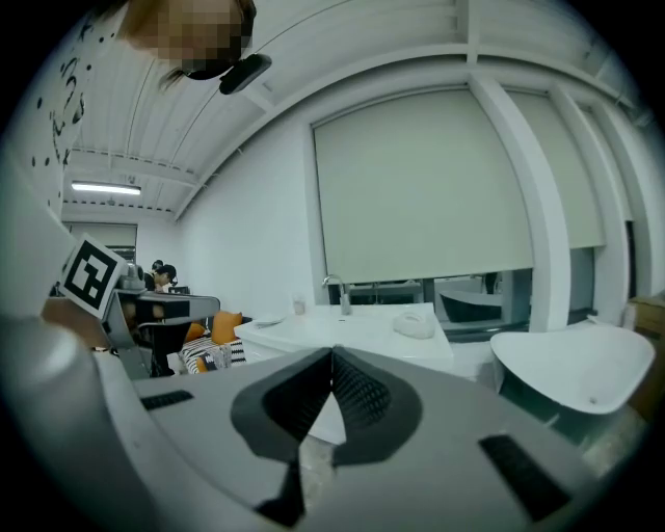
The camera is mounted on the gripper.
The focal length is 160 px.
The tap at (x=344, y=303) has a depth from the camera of 35 inches.
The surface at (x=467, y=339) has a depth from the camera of 34 inches.
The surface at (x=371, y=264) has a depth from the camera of 43 inches.
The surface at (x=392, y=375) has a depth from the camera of 3 inches.
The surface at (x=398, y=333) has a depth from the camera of 23 inches.
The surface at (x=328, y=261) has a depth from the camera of 49 inches.
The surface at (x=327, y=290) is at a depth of 50 inches.
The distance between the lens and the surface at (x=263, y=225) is 51 inches.
